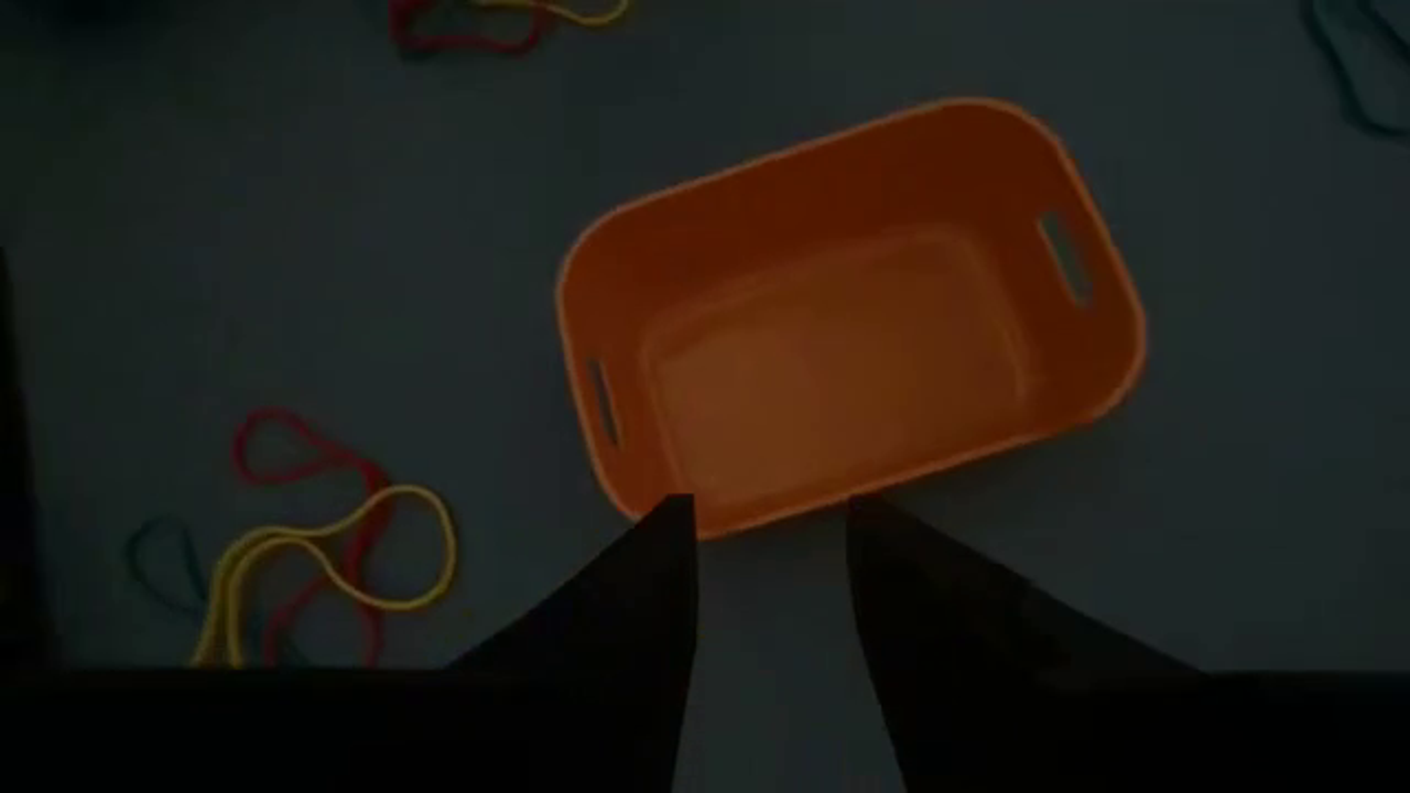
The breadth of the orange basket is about 16 cm.
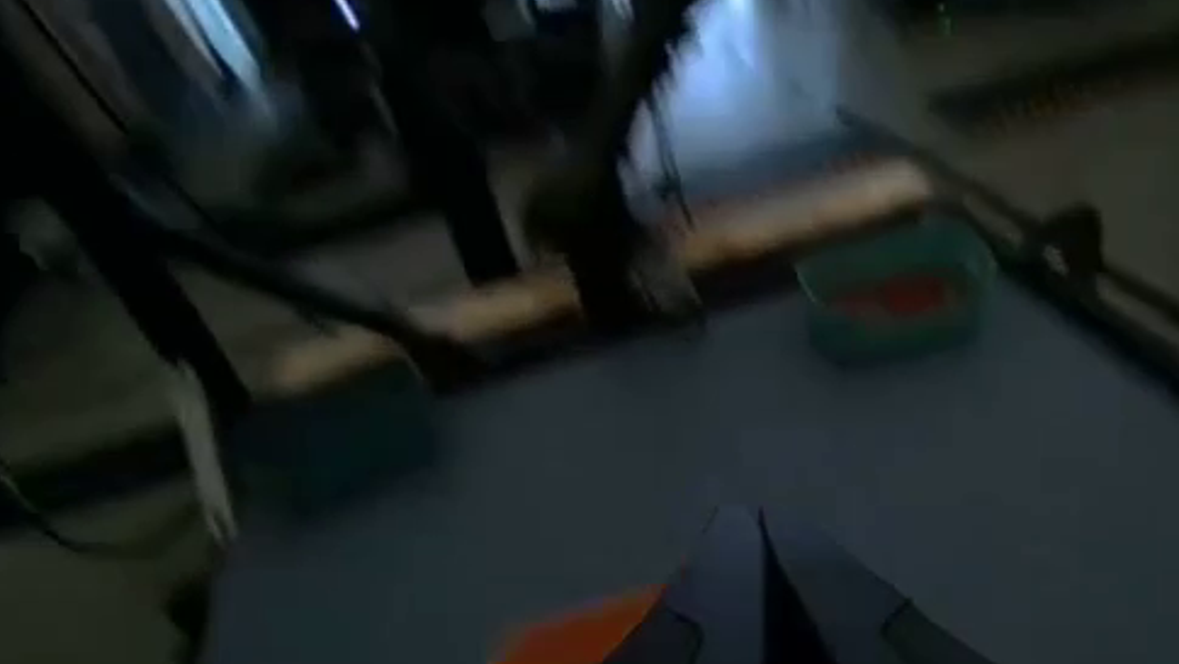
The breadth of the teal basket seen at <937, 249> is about 16 cm.
